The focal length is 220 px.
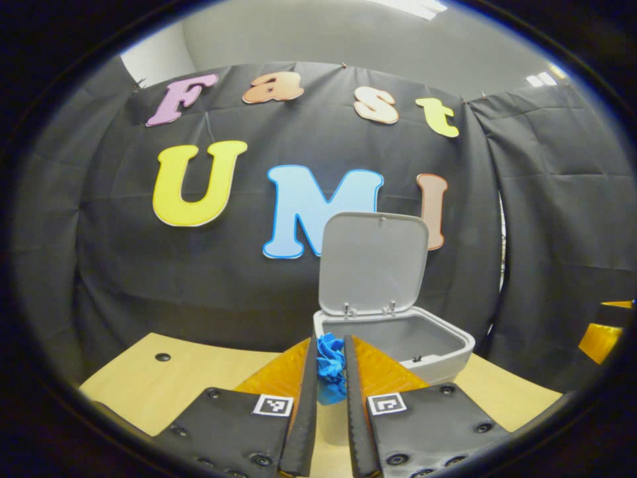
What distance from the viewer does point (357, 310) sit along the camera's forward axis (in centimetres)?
39.6

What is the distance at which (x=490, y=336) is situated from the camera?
609 mm

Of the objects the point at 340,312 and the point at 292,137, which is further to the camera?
the point at 292,137

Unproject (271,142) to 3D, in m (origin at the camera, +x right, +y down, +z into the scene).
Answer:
(-0.169, -0.386, 0.664)

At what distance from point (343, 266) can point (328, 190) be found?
1.279 ft

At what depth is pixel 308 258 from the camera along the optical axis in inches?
25.97

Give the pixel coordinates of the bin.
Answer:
(434,345)

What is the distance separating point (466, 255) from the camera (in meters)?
0.708

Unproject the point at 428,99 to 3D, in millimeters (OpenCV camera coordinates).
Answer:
(542, -818, 745)

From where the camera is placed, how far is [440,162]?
0.750m

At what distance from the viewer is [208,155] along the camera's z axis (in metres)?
0.630

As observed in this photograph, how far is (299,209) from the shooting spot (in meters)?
0.654

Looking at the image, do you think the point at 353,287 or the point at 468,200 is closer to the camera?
the point at 353,287

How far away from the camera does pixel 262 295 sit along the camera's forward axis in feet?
2.114

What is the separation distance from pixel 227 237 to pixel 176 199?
24.9cm

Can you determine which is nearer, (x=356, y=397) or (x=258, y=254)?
(x=356, y=397)

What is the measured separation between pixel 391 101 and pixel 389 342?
3.373 feet

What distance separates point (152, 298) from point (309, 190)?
2.358 feet

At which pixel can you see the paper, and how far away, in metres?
[330, 367], 0.099 metres

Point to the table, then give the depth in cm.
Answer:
(182,378), 37.3 cm
